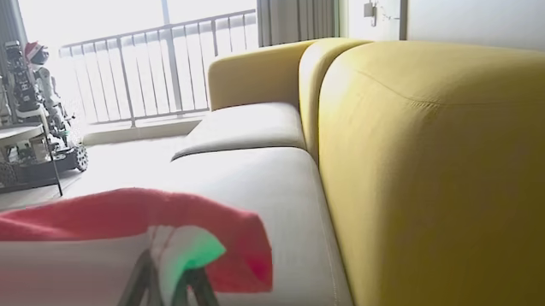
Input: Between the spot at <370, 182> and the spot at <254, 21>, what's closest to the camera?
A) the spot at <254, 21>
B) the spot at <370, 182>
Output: B)
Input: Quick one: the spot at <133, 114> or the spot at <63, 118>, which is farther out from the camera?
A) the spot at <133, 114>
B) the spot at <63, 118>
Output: A)
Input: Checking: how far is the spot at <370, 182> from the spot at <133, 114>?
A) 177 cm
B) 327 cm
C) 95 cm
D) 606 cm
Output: B)
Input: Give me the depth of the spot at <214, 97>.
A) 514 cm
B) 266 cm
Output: B)
